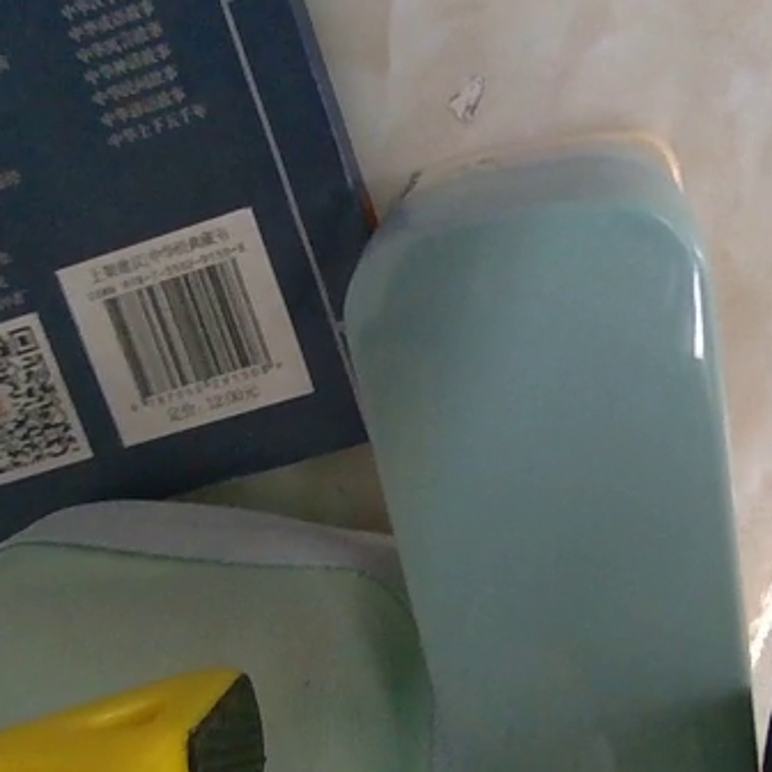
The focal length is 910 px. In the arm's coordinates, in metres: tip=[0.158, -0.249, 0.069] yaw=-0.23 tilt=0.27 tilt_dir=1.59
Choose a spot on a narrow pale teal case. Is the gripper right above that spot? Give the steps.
Narrow pale teal case: pixel (541, 522)
Going straight down, the gripper lands at: (519, 662)
Offset right in the image ≈ 0.003 m
Offset up in the image ≈ 0.018 m
Image right, in the arm's axes = (cos(yaw), sin(yaw)) = (cos(-0.23), sin(-0.23)) = (0.974, -0.228)
Image up, in the arm's axes = (-sin(yaw), cos(yaw)) = (0.228, 0.974)
Move = offset right * image right + offset up * image up = 0.003 * (0.974, -0.228) + 0.018 * (0.228, 0.974) = (0.007, 0.017) m
Goal = tip + move = (0.158, -0.249) + (0.007, 0.017) = (0.165, -0.232) m
Distance to move = sqrt(0.007^2 + 0.017^2) = 0.018 m
Lined up (within 0.02 m)? 0.018 < 0.02, so yes
